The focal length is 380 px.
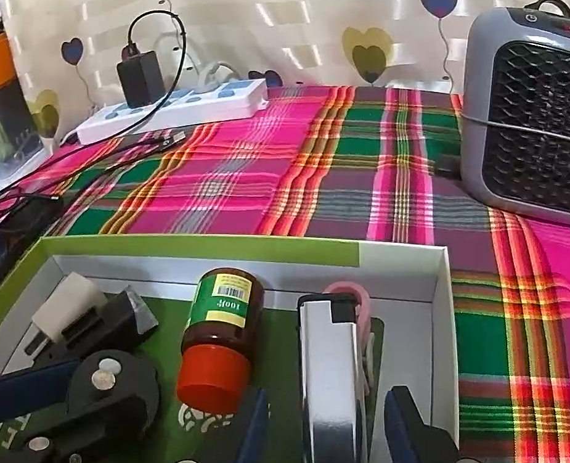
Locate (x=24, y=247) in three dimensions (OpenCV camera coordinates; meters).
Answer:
(-0.227, 0.002, 0.274)

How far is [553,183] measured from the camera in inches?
7.19

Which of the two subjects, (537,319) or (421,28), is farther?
(421,28)

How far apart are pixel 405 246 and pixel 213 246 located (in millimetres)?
88

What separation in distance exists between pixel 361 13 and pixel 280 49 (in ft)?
0.363

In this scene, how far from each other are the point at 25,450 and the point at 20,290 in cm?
15.1

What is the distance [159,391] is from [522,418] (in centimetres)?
15.2

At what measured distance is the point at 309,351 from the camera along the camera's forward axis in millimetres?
127

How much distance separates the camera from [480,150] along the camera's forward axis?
19.9cm

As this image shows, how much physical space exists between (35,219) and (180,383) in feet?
0.865

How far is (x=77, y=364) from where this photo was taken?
0.145 m

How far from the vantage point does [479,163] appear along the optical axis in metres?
0.203

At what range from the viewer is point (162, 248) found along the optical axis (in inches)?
7.44

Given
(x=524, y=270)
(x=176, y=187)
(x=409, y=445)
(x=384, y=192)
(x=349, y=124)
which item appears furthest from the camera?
(x=349, y=124)

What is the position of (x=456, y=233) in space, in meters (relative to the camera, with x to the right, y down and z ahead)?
(0.100, -0.001, 0.207)

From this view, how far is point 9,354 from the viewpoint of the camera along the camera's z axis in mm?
179

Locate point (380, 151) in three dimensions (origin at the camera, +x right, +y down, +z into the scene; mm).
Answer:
(76, -67, 299)

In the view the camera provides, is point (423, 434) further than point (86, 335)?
No

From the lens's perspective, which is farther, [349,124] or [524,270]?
[349,124]

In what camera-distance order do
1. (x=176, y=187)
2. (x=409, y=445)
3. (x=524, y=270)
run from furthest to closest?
(x=176, y=187) > (x=524, y=270) > (x=409, y=445)

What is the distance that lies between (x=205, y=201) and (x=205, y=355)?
0.519 ft

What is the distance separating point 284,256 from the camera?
172 millimetres

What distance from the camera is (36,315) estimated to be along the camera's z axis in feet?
0.578
